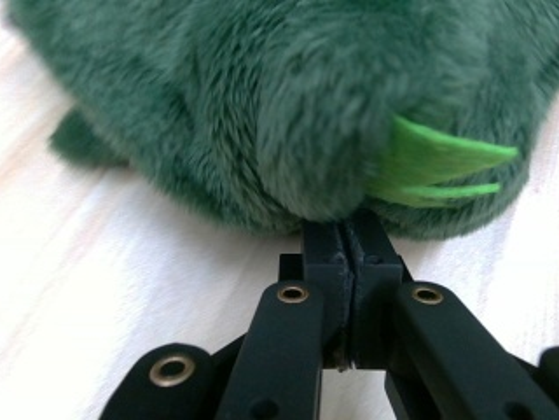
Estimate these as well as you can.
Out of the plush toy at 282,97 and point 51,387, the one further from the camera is point 51,387.
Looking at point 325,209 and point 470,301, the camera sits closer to point 325,209.
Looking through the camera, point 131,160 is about 9.4 centimetres away.
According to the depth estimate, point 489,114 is 7.2 centimetres from the camera.
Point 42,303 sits 11.0 centimetres from the camera.
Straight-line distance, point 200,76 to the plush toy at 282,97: 2.1 centimetres.
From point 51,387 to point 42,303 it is 2.3 centimetres.
